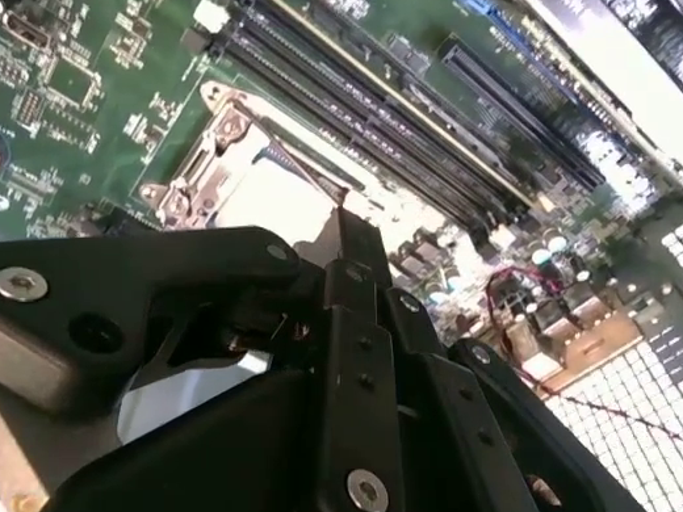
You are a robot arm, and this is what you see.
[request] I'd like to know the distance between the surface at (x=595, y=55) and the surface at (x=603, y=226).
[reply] 13.6 cm
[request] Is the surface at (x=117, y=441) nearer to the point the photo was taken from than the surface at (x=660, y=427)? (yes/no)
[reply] Yes
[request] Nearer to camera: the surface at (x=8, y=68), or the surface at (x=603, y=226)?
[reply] The surface at (x=8, y=68)
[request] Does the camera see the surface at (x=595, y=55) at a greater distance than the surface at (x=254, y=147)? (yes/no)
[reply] No
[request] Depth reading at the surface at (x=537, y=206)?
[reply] 20.9 cm
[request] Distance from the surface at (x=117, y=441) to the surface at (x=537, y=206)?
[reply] 18.3 cm
